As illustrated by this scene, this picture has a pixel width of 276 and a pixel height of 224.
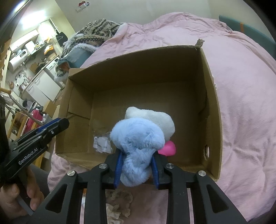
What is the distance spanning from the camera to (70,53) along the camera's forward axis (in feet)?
1.340

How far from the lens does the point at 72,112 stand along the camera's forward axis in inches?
8.65

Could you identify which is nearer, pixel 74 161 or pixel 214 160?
pixel 214 160

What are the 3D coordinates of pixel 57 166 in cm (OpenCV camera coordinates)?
(-27.1, 16.1, 25.9)

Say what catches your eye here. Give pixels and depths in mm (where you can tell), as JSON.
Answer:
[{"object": "open cardboard box", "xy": [211, 109], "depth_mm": 110}, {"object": "clear plastic packet", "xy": [101, 143]}]

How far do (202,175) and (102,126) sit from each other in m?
0.237

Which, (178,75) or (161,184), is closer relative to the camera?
(161,184)

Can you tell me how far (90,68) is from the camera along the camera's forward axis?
0.181m

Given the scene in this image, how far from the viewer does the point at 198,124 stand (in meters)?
0.179

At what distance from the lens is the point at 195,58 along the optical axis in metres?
0.132

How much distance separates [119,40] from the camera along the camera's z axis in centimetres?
70.5

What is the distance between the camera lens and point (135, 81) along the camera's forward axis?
0.753 feet

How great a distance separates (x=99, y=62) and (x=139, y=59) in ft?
0.245

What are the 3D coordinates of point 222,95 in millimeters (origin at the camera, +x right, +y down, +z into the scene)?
(226, -64, 207)

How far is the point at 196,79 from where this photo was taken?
17.2 centimetres

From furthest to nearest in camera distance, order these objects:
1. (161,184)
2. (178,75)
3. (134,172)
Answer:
(178,75) > (134,172) > (161,184)

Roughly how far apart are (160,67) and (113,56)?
0.465 m

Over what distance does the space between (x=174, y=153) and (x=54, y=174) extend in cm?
38.3
